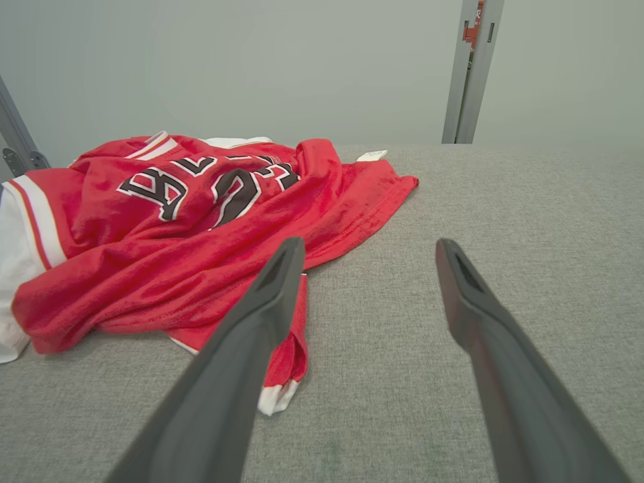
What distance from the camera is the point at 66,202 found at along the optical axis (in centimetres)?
25.5

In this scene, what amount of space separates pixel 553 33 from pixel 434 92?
0.844 feet

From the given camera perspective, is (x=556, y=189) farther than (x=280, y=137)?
No

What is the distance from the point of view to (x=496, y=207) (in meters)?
0.29

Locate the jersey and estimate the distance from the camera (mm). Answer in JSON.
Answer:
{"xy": [152, 267], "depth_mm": 225}

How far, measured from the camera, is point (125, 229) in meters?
0.24

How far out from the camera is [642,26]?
55.2 centimetres

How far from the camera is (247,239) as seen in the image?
0.24 meters

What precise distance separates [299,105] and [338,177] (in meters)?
0.47

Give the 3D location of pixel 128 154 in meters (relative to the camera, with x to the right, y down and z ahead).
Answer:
(-0.176, -0.080, 0.314)

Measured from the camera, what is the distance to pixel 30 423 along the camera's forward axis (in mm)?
190

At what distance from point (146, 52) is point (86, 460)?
2.462ft

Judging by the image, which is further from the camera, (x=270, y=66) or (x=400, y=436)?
(x=270, y=66)

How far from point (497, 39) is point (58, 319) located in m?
0.79

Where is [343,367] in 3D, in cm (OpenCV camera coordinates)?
(1.3, 7.4, 19.3)

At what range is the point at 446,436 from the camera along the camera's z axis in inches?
6.42

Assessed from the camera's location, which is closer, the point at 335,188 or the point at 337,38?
the point at 335,188

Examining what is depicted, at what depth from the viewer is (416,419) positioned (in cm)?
17.0
